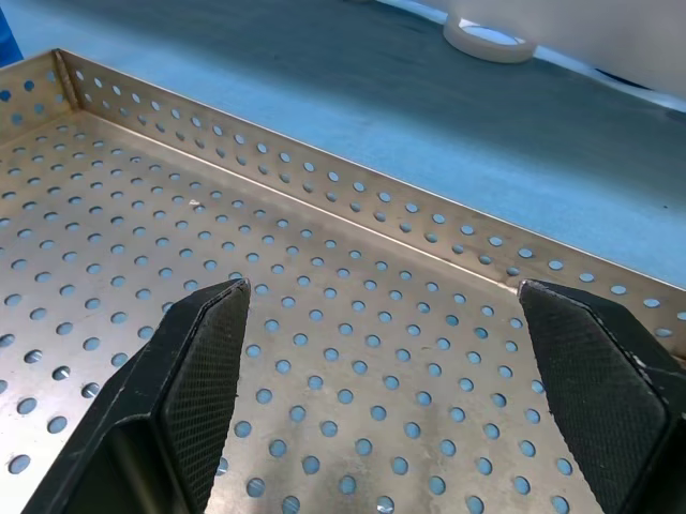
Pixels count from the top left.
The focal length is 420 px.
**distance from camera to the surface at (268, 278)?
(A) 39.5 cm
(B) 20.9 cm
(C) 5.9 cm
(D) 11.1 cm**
(B)

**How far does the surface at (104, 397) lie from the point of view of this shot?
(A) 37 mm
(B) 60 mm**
(B)

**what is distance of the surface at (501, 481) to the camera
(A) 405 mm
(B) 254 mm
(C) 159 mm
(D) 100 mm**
(C)

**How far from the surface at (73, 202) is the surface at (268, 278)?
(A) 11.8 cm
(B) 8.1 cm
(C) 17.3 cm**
(A)

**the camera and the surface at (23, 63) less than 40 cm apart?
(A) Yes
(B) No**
(A)

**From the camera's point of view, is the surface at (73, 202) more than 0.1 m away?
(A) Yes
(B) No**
(A)

